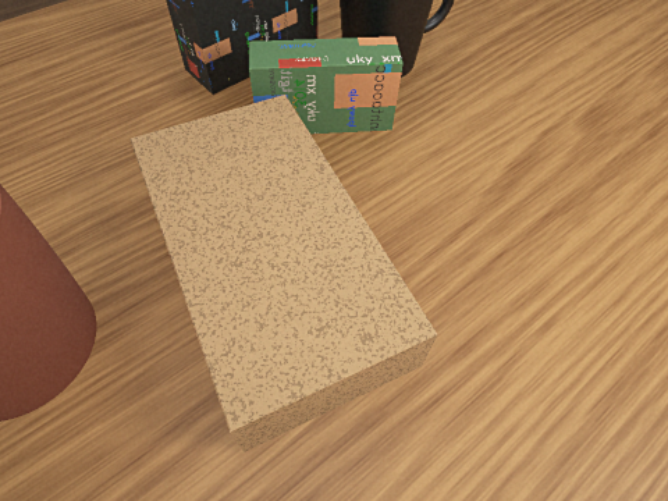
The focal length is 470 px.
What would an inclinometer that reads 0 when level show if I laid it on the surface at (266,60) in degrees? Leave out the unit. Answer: 1
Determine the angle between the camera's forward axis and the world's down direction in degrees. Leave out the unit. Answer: 33
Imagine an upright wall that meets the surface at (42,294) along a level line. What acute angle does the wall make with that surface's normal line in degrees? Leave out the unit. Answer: 88
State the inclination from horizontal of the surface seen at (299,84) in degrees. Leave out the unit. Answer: 90
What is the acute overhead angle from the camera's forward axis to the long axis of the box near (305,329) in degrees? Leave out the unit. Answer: 27
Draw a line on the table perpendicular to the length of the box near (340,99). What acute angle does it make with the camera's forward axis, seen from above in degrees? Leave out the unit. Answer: 5
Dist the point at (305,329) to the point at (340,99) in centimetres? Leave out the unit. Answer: 19.2
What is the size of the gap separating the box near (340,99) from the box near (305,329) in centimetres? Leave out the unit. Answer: 0.9
